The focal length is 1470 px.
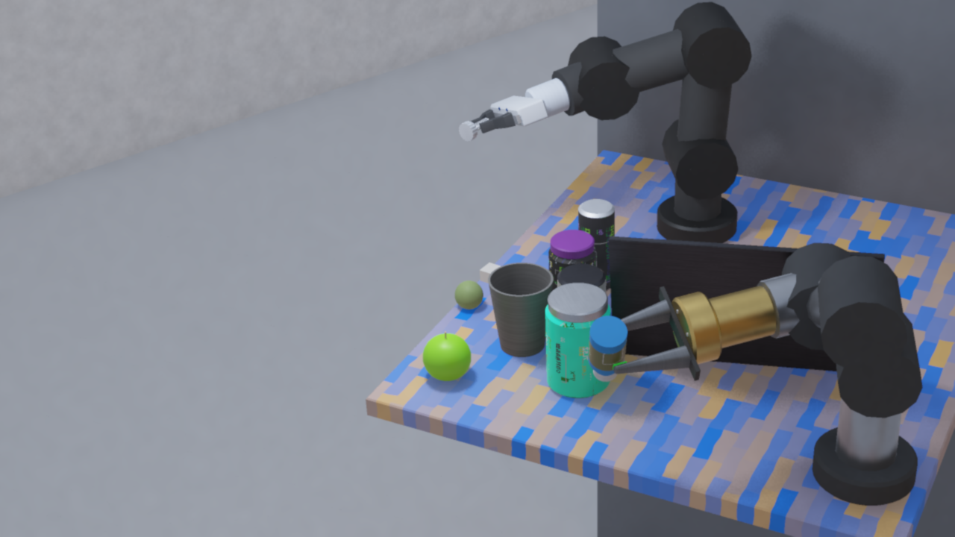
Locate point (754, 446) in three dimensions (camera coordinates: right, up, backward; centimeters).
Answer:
(35.0, -22.4, -185.4)

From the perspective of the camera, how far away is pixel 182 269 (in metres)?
4.100

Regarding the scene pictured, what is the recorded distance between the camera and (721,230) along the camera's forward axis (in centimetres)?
227.3

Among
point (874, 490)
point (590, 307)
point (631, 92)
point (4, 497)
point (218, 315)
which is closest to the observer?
point (874, 490)

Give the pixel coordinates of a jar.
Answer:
[573, 338]

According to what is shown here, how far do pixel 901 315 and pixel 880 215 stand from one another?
2.474 feet

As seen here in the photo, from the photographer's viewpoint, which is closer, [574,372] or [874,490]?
[874,490]

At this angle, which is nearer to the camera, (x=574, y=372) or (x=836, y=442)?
(x=836, y=442)

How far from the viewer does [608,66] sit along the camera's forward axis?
2.194m

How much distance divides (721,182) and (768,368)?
0.357 metres

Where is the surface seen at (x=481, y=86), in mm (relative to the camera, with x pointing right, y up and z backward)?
(14, 629, -5090)

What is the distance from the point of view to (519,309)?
78.46 inches

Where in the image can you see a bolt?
(470, 130)

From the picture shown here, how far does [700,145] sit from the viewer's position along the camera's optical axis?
2199 millimetres

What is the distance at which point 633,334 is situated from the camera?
79.04 inches

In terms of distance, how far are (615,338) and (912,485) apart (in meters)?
0.404

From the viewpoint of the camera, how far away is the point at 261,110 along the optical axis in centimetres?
497.5

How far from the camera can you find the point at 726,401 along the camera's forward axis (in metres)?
1.937

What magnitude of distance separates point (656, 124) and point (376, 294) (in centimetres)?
157.7
